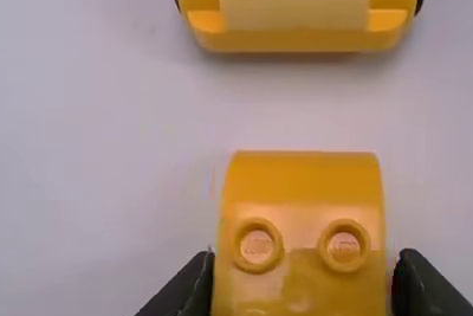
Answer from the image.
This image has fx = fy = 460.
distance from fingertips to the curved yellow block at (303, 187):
0.021 m.
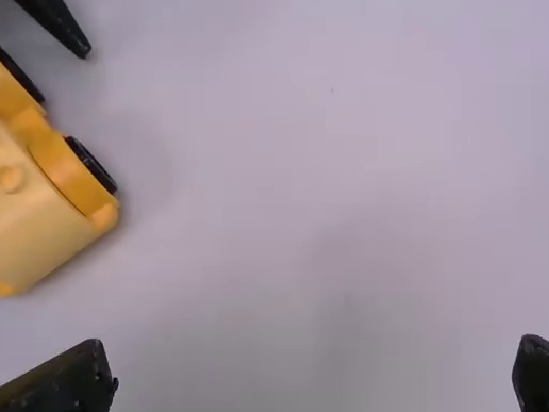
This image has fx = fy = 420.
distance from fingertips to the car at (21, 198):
0.107 m.
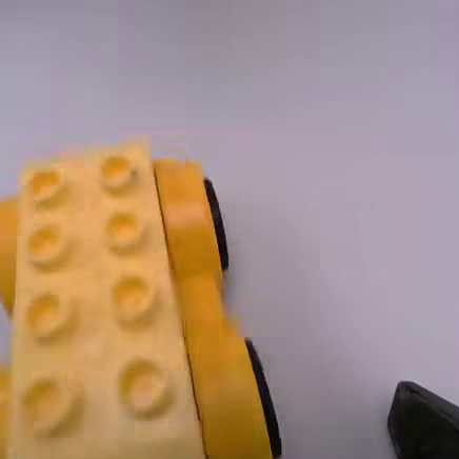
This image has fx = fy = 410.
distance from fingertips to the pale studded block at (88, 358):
0.033 m.
